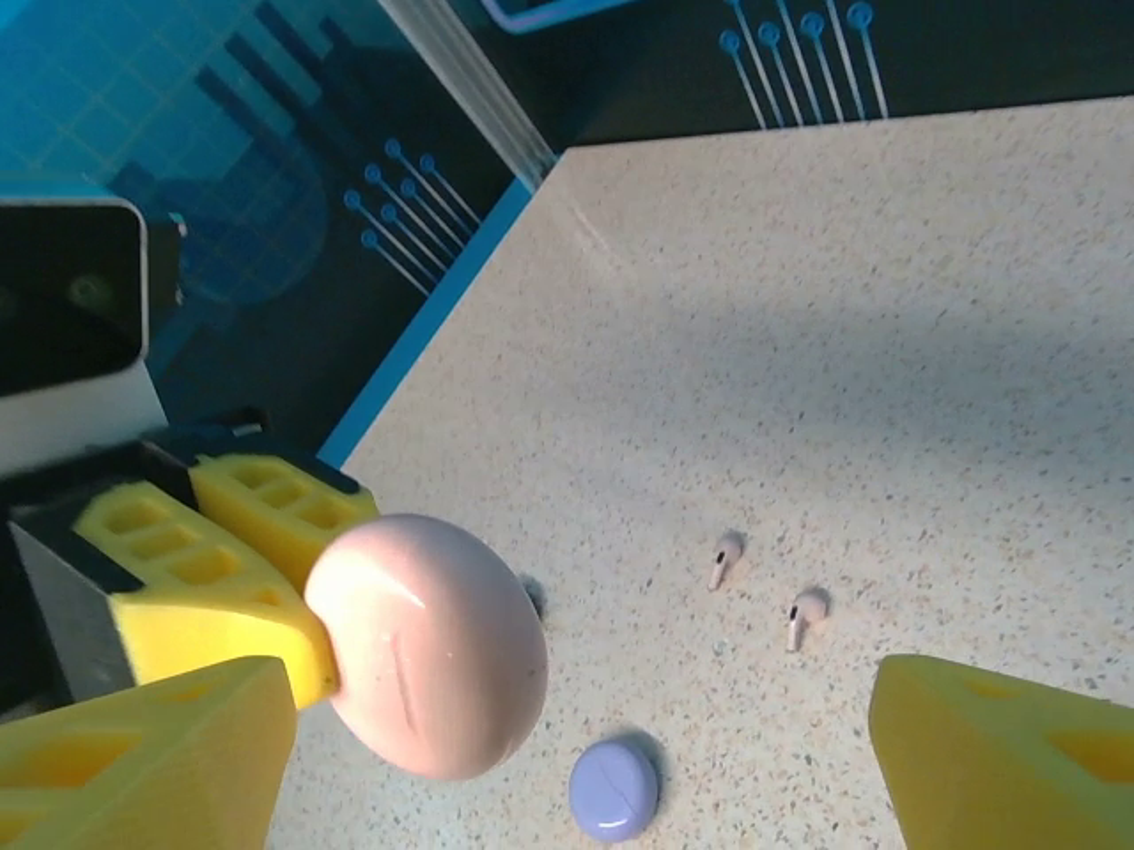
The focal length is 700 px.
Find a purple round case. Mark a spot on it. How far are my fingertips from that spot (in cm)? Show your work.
Where the fingertips would meet: pixel (579, 689), depth ~ 9.3 cm
Purple round case: pixel (615, 787), depth ~ 35.6 cm
Forward = object depth - fingertip depth = 35.6 - 9.3 = 26.3 cm
Right of the fingertips ~ 2.2 cm
Down from the fingertips ~ 14.9 cm
Total distance = sqrt(forward**2 + right**2 + down**2) = sqrt(26.3**2 + 2.2**2 + 14.9**2) = 30.3 cm
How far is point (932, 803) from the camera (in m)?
0.079
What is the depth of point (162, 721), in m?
0.072
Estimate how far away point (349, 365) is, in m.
0.772
